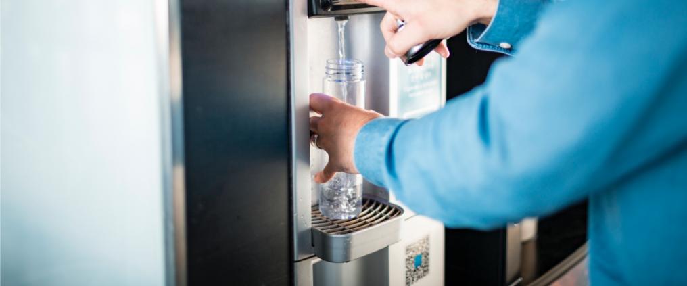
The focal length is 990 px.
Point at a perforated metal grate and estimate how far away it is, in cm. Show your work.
Location: (358, 222)
Edge pixels: (312, 226), (400, 209)
Apparent size = √((400 - 312)² + (226 - 209)²) = 90 px
Real size ≈ 12.2 cm
Depth = focal length · real size / apparent size = 990 · 12.2 / 90 = 134.2 cm
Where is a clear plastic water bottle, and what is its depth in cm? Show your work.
Location: (343, 184)
Edge pixels: (341, 218), (345, 59)
Apparent size = √((345 - 341)² + (218 - 59)²) = 159 px
Real size ≈ 21.7 cm
Depth = focal length · real size / apparent size = 990 · 21.7 / 159 = 135.1 cm
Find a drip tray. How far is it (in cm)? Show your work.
Location: (356, 232)
Edge pixels: (312, 244), (401, 218)
Apparent size = √((401 - 312)² + (244 - 218)²) = 93 px
Real size ≈ 12.3 cm
Depth = focal length · real size / apparent size = 990 · 12.3 / 93 = 130.9 cm
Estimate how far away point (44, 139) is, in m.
1.292
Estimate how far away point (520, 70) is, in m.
0.988
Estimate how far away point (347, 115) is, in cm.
123.1
